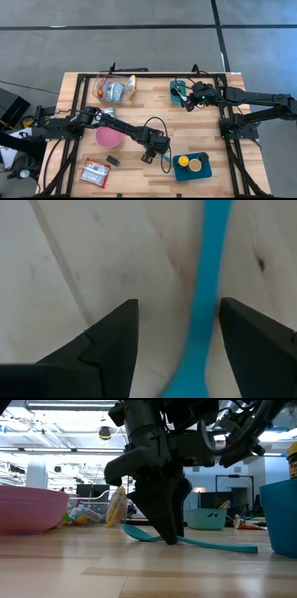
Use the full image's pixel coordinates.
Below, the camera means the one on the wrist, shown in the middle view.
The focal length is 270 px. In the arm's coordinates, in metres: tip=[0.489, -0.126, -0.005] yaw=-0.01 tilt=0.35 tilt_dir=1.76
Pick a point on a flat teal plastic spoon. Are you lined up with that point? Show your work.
Flat teal plastic spoon: pixel (211, 257)
Spot straight below the gripper: (183, 309)
Error right in the image ≈ 0.012 m
Error up in the image ≈ 0.022 m
Image right, in the arm's axes = (cos(yaw), sin(yaw)) = (cos(-0.01), sin(-0.01)) = (1.000, -0.010)
Image up, in the arm's axes = (-sin(yaw), cos(yaw)) = (0.010, 1.000)
Move = error right · image right + error up · image up = 0.012 · (1.000, -0.010) + 0.022 · (0.010, 1.000) = (0.012, 0.022) m
New position = tip + move = (0.489, -0.126) + (0.012, 0.022) = (0.501, -0.104) m
Length of the move = √(0.012² + 0.022²) = 0.025 m
Lined up (within 0.02 m)? 0.025 ≥ 0.02, so no
